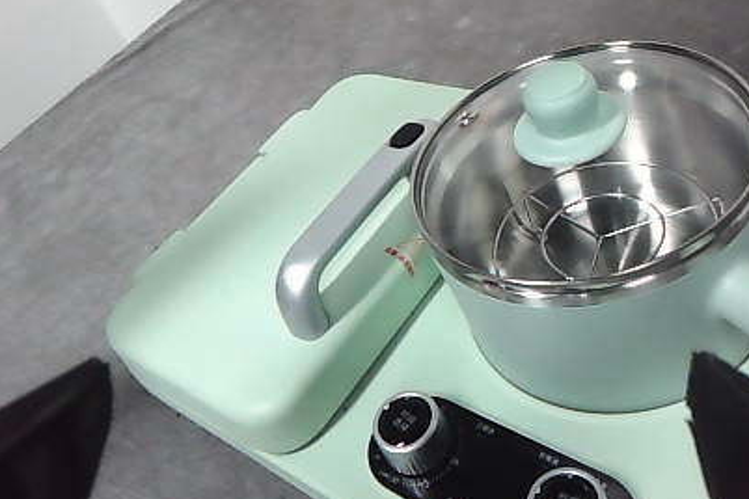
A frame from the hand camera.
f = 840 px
Q1. How much left-right adjustment before the fingers are lined up with the mint-green steamer pot at (x=593, y=188)?
A1. Just about 0.092 meters right.

Q2. Robot, how far forward along the gripper's pointing direction is the mint-green steamer pot at (x=593, y=188) from your fingertips?
A2. I'd say 0.265 meters.

